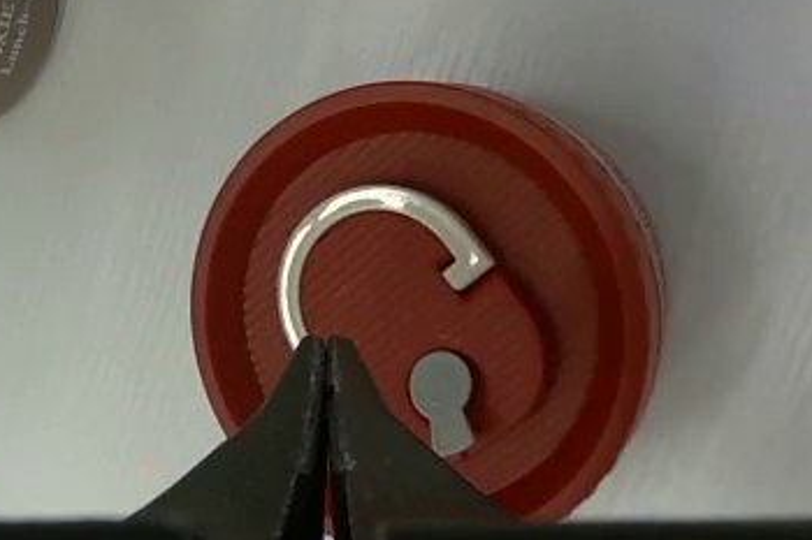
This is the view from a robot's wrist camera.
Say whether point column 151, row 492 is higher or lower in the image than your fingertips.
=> lower
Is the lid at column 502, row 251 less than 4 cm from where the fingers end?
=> no
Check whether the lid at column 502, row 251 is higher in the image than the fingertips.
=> yes
